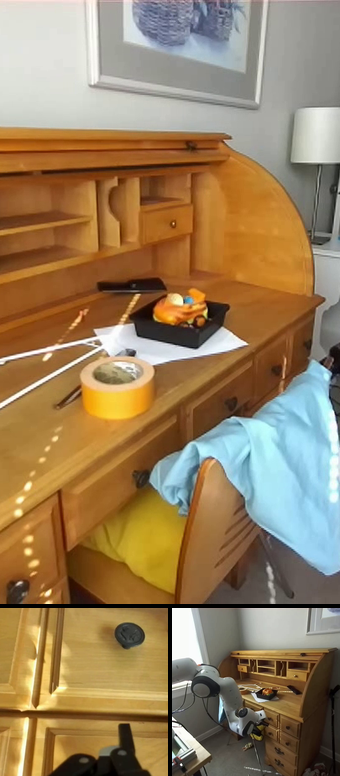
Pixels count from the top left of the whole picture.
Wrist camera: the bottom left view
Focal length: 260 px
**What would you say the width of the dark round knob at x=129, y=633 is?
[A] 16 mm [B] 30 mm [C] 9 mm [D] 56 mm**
B

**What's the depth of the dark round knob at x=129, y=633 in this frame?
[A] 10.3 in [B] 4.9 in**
A

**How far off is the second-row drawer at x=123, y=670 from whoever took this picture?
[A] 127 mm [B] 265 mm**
B

